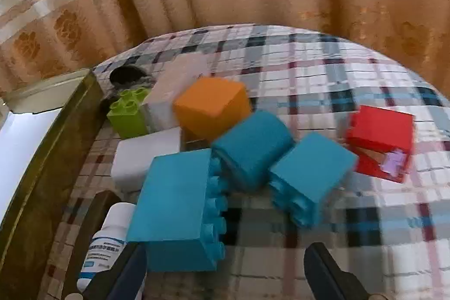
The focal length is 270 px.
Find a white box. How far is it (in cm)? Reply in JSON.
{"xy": [145, 154], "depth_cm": 18.0}
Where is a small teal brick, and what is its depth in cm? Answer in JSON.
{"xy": [310, 176], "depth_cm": 12.8}
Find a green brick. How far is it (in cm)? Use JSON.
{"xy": [128, 113], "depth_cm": 19.4}
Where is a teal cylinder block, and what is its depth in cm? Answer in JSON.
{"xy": [251, 146], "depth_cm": 14.6}
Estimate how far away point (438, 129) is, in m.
0.148
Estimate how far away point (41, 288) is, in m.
0.154
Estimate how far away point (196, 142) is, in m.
0.190
